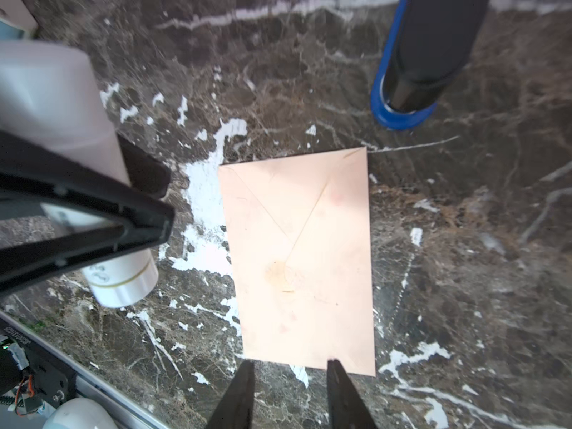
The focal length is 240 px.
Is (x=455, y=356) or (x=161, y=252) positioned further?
(x=161, y=252)

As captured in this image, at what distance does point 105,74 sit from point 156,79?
5.2 cm

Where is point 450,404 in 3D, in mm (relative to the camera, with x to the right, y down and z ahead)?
(120, 129, 173)

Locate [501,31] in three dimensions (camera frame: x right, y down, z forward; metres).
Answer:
(0.113, -0.090, 0.124)

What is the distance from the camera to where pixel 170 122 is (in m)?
0.196

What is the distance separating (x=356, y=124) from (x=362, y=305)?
0.119m

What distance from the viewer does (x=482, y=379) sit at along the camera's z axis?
162 mm

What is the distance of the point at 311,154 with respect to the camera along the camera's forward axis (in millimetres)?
164

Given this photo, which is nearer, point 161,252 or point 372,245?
point 372,245

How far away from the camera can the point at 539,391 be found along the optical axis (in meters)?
0.153

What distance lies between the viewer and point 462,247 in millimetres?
150

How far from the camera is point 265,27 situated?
0.522 feet

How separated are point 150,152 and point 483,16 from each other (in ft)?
0.731

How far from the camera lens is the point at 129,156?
0.313 ft

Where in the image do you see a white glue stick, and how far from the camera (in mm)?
(42, 93), 58 mm

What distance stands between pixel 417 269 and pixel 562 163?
0.091 metres

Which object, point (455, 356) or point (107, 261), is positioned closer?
point (107, 261)

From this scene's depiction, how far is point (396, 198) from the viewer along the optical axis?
0.156 m
